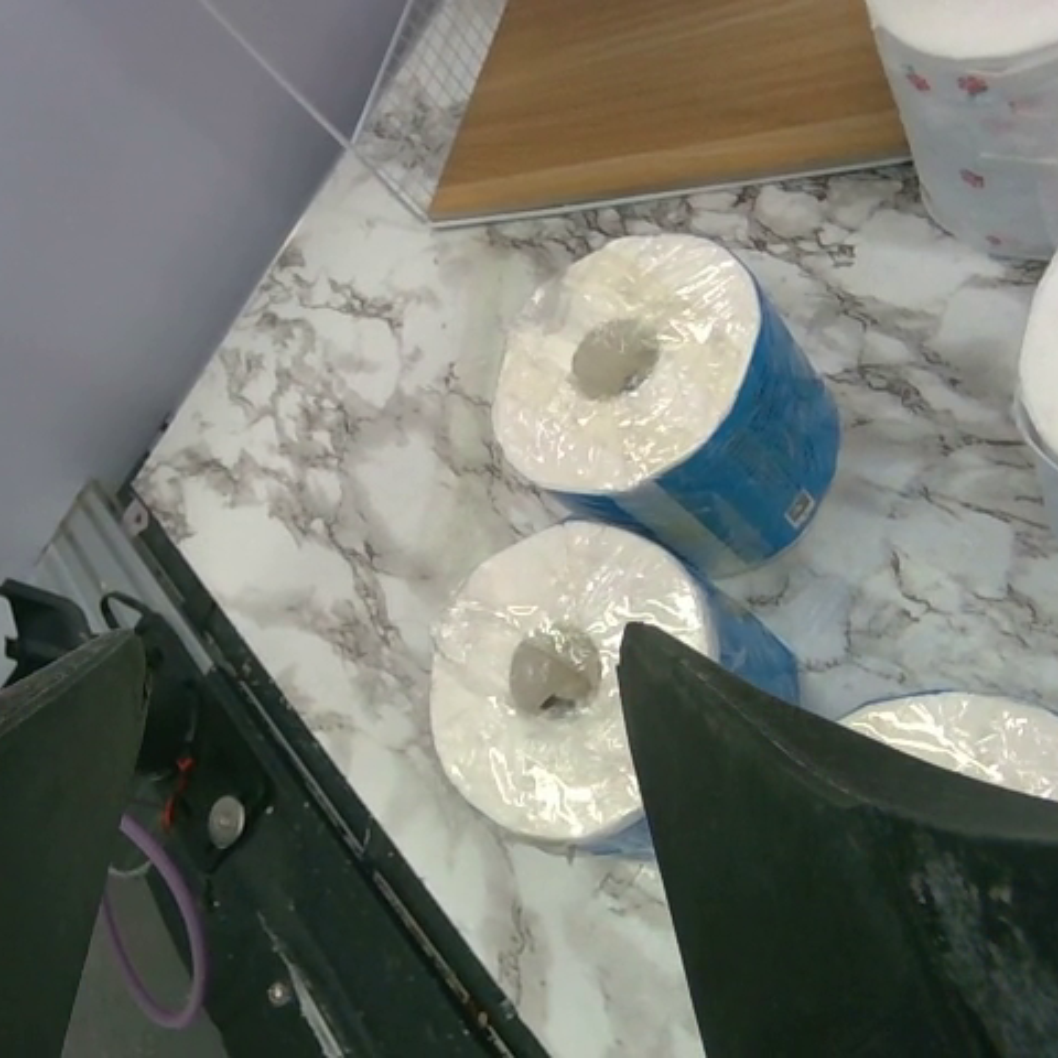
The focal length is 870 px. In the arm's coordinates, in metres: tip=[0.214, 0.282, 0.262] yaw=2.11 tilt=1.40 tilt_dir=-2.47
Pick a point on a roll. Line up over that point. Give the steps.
Roll: at (527, 715)
Going straight down, the gripper lands at: (802, 827)
Offset right in the picture ≈ -0.055 m
Offset up in the picture ≈ 0.031 m
Picture right, in the arm's axes = (cos(yaw), sin(yaw)) = (cos(2.11), sin(2.11)) = (-0.513, 0.858)
Picture up, in the arm's axes = (-sin(yaw), cos(yaw)) = (-0.858, -0.513)
Move = offset right × picture right + offset up × picture up = -0.055 × (-0.513, 0.858) + 0.031 × (-0.858, -0.513) = (0.002, -0.063) m
Goal = tip + move = (0.214, 0.282) + (0.002, -0.063) = (0.216, 0.219) m
Length of the move = √(0.002² + (-0.063)²) = 0.063 m
Lined up before the move (within 0.02 m)? 0.063 ≥ 0.02, so no
